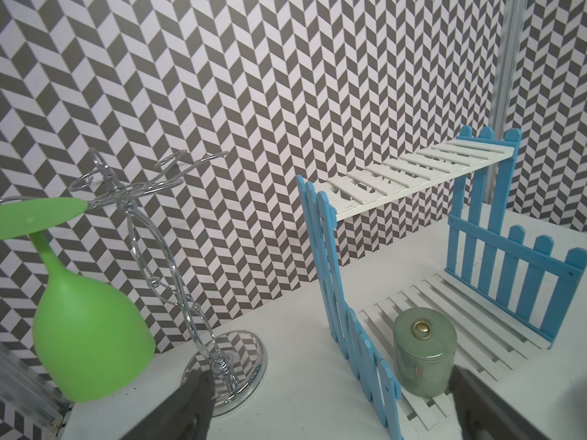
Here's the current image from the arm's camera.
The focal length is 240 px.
Operator: Measure the gap from the fingertips to the small sage green canister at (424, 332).
Robot: 28.1 centimeters
